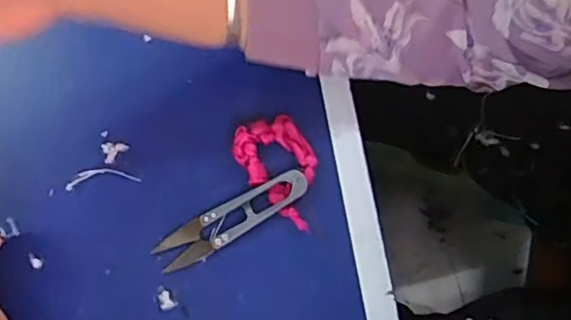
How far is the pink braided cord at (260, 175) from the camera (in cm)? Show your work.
Endpoints: (236, 128), (308, 230)
Real span ≈ 7.8 cm
Span in pixels = sqrt((308 - 236)^2 + (230 - 128)^2) = 125 px
Focal length ≈ 600 px
Depth = focal length * real span / span in pixels = 600 * 7.8 / 125 = 37.4 cm
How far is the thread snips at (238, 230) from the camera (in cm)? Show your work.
Endpoints: (162, 270), (307, 179)
Real span ≈ 10.7 cm
Span in pixels = sqrt((307 - 162)^2 + (270 - 179)^2) = 171 px
Depth = focal length * real span / span in pixels = 600 * 10.7 / 171 = 37.5 cm
